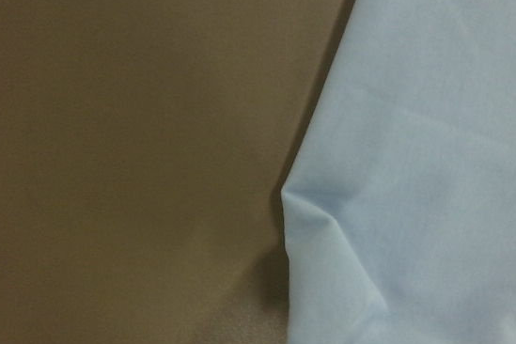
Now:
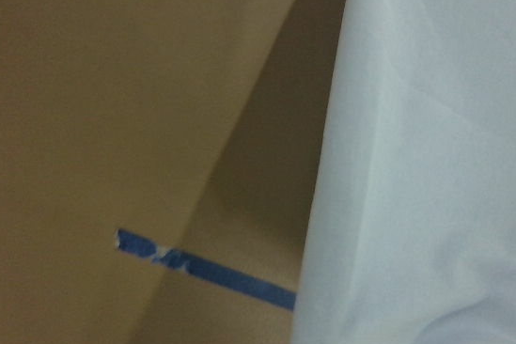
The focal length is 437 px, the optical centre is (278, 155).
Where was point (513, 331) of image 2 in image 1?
out of view
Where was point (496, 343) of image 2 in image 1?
out of view
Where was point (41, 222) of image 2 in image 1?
out of view
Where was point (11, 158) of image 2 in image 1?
out of view
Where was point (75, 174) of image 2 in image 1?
out of view
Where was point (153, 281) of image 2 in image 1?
out of view
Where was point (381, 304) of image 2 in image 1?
out of view
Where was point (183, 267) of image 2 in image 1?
out of view
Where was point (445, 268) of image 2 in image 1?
out of view
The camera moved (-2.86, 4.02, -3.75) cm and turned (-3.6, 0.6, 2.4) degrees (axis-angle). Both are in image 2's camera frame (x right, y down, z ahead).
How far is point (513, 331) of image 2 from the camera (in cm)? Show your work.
In image 1: out of view, so can't triangulate
Estimated depth ≈ 23.0 cm
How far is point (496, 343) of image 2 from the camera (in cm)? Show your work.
In image 1: out of view, so can't triangulate
Estimated depth ≈ 22.7 cm
